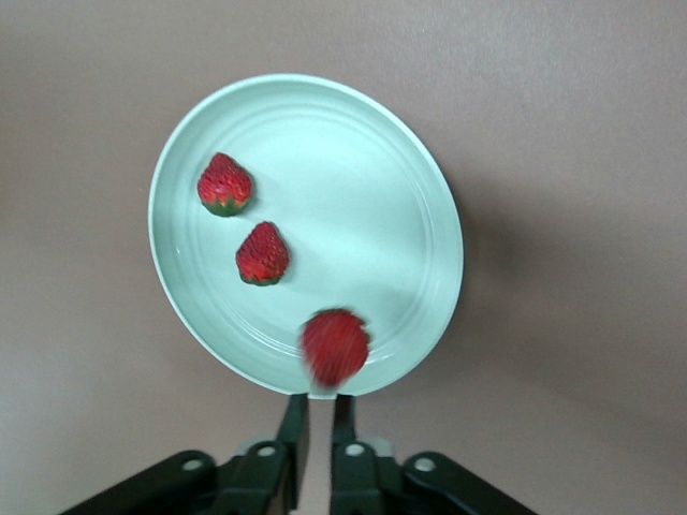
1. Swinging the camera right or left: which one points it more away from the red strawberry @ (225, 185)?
Right.
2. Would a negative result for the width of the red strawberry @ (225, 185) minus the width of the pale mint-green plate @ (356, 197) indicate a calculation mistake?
No.
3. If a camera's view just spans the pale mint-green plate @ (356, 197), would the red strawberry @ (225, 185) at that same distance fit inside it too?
Yes.
